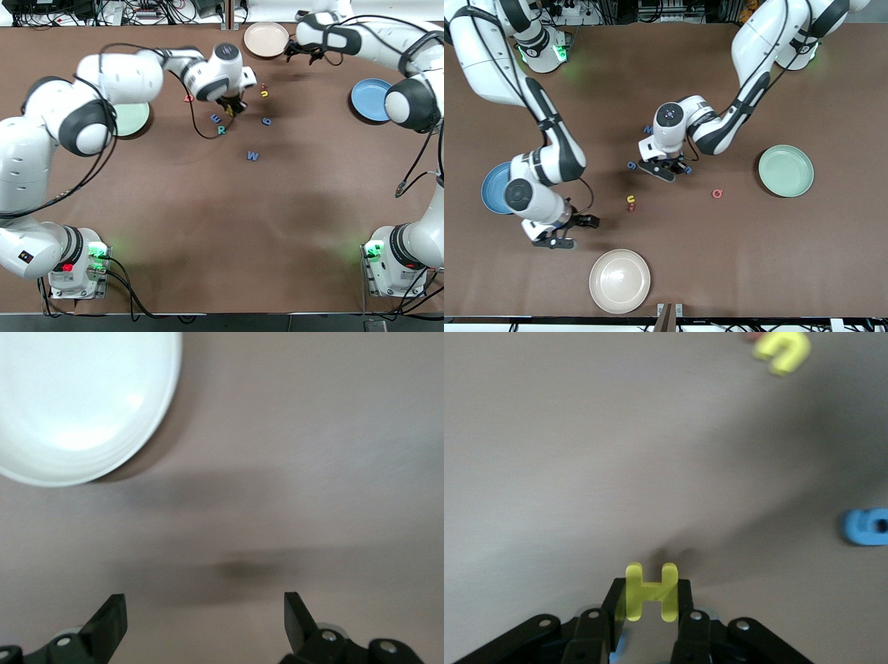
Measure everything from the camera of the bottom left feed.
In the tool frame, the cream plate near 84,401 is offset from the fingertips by 10.3 cm to the left, 13.2 cm up and 7.1 cm forward.
